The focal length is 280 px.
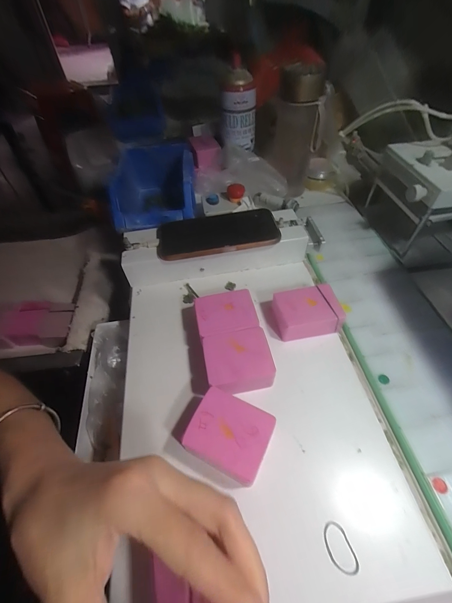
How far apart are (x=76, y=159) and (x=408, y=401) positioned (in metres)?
0.96

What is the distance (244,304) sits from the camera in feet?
1.09

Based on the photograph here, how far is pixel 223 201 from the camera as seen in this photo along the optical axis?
18.28 inches

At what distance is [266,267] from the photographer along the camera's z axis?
414 mm

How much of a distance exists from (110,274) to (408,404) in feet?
1.64

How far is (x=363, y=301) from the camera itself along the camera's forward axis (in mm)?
360

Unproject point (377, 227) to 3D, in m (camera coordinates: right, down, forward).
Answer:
(0.242, -0.118, 0.451)

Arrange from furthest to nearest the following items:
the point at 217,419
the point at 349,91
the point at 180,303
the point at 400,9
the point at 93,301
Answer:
1. the point at 400,9
2. the point at 349,91
3. the point at 93,301
4. the point at 180,303
5. the point at 217,419

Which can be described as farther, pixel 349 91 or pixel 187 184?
pixel 349 91

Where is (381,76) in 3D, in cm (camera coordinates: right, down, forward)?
(30.5, -44.2, 55.6)

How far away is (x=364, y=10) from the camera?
787 mm

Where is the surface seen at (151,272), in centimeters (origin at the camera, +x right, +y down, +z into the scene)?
(-10.2, -3.9, 38.6)

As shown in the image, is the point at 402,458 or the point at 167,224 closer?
the point at 402,458

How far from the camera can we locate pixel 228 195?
1.508ft

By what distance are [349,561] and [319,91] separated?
0.56 meters

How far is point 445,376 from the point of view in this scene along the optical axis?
297mm

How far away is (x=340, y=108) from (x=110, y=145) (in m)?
0.57

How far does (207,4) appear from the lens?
2.220 feet

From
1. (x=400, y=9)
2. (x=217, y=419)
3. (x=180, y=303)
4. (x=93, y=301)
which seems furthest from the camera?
(x=400, y=9)

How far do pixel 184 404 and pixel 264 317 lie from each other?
144mm

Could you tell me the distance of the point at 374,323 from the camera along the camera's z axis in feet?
1.11

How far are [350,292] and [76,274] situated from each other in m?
0.51

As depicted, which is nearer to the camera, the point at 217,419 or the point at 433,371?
the point at 217,419
